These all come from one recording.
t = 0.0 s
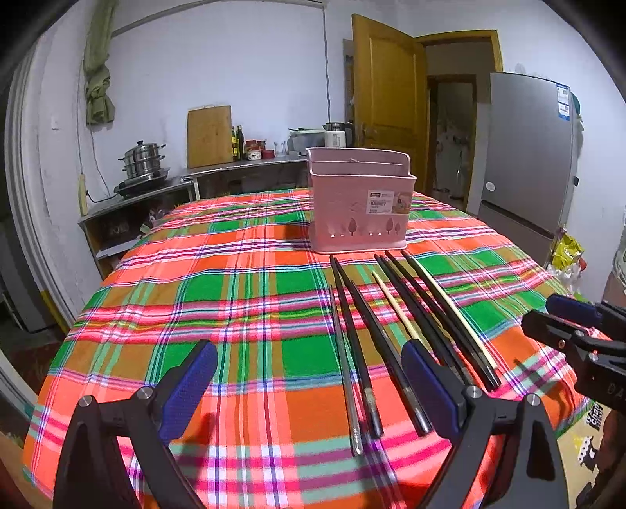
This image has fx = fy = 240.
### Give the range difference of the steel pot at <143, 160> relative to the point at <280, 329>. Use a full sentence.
Taking the point at <280, 329> as the reference, the steel pot at <143, 160> is farther away by 0.807 metres.

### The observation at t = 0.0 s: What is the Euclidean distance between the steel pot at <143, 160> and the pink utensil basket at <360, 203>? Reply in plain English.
Straight-line distance, the steel pot at <143, 160> to the pink utensil basket at <360, 203>: 1.373 metres.

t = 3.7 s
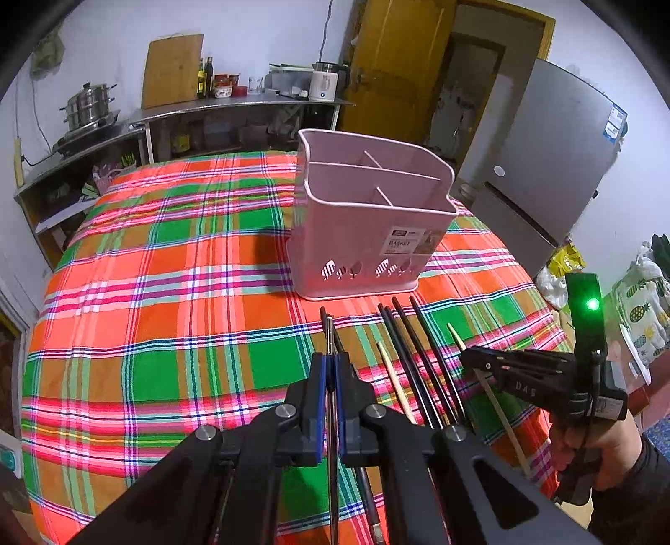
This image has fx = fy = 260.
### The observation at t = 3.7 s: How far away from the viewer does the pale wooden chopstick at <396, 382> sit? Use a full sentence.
Seen from the camera, the pale wooden chopstick at <396, 382> lies at a depth of 0.212 metres.

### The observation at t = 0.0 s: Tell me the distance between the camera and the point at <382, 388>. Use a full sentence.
Seen from the camera, the point at <382, 388> lies at a depth of 0.159 metres.

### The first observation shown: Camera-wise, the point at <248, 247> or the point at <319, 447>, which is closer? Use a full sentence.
Between the point at <248, 247> and the point at <319, 447>, the one that comes first in depth is the point at <319, 447>.

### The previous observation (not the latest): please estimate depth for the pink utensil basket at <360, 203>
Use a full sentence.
The pink utensil basket at <360, 203> is at a depth of 0.304 metres.

